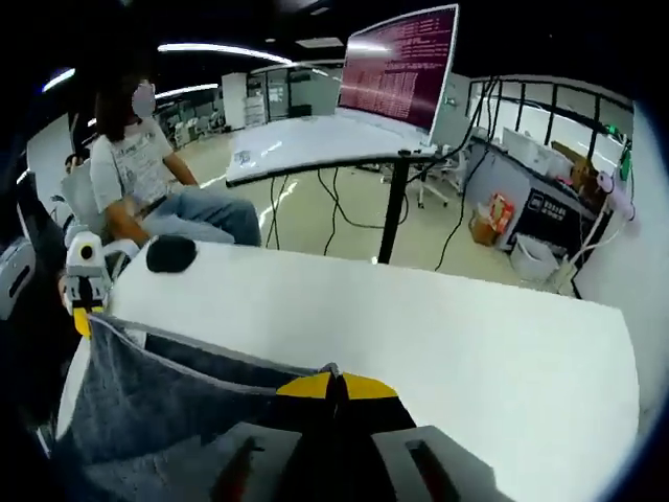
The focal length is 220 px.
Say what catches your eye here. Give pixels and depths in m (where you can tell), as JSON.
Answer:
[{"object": "towel", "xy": [157, 408]}, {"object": "table", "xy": [450, 335], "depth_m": 0.198}, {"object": "monitor", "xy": [397, 63]}, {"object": "seated person", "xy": [136, 178]}]

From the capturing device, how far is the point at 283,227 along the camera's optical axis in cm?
152.0

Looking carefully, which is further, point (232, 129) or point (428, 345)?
point (232, 129)

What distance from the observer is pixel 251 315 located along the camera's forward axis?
0.210 metres

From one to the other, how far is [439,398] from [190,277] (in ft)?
1.015

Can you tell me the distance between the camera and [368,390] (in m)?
0.089

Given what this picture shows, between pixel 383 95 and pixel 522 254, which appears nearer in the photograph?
pixel 383 95

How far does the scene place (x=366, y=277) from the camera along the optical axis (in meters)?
0.252

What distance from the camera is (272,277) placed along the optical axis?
24.7 centimetres

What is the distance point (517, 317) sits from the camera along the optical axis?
208 millimetres

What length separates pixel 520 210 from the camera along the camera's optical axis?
1.173 metres

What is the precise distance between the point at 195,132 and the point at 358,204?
5.537 meters

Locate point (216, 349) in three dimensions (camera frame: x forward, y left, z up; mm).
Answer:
(168, 107, -72)

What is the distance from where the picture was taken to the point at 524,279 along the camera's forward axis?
1221 millimetres

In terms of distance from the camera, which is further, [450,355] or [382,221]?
[382,221]

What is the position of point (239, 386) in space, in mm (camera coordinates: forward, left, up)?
(149, 78, -94)

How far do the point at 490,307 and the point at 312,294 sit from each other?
0.217 meters

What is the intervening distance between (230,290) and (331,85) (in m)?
5.450
